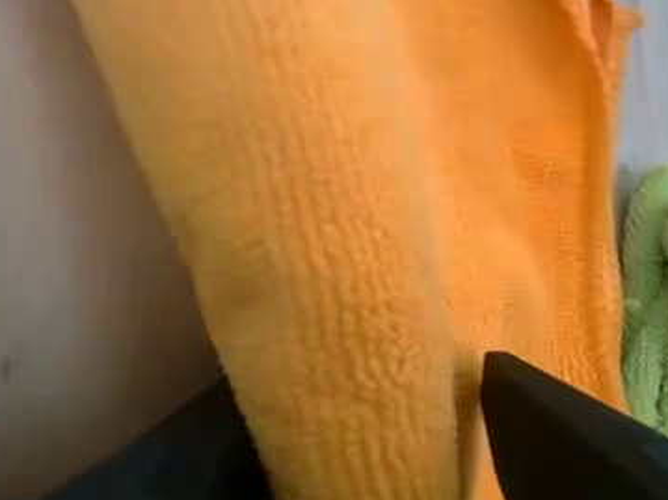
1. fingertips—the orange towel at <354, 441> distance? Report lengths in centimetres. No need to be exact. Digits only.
4
